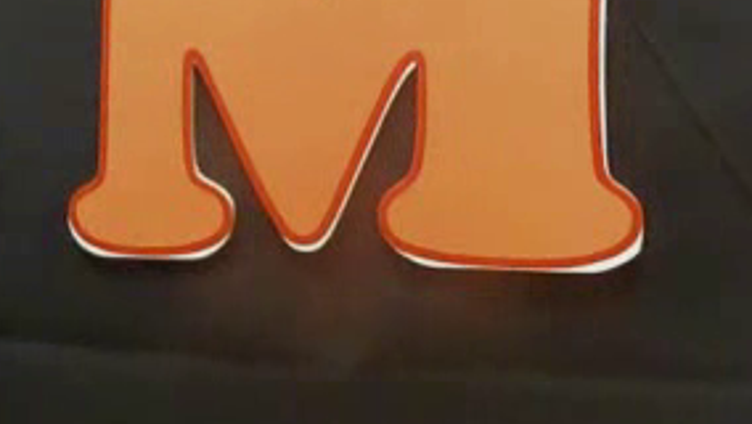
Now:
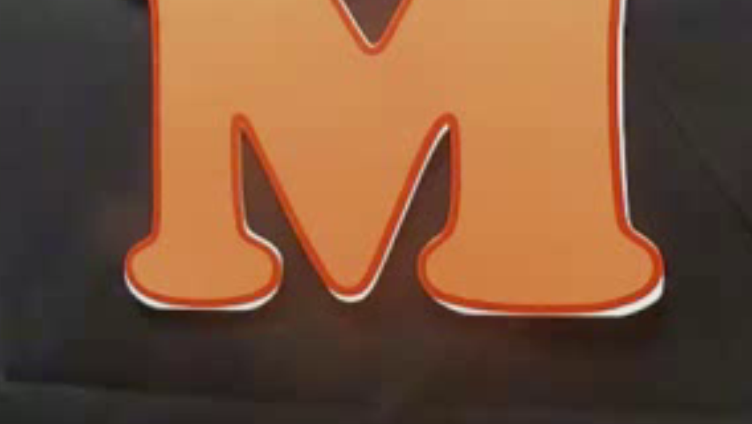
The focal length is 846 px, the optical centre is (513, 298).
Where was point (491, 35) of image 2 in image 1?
out of view
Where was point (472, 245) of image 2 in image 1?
[438, 192]
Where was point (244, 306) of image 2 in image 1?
[194, 254]
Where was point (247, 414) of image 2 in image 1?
[196, 373]
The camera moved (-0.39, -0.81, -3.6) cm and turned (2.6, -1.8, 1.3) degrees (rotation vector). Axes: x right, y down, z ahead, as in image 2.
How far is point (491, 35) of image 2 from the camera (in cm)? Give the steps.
In image 1: out of view, so can't triangulate
Estimated depth ≈ 48.4 cm
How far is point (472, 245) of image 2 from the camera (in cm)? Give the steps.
In image 1: (438, 192)
Lens distortion: too large to triangulate
Estimated depth ≈ 51.2 cm
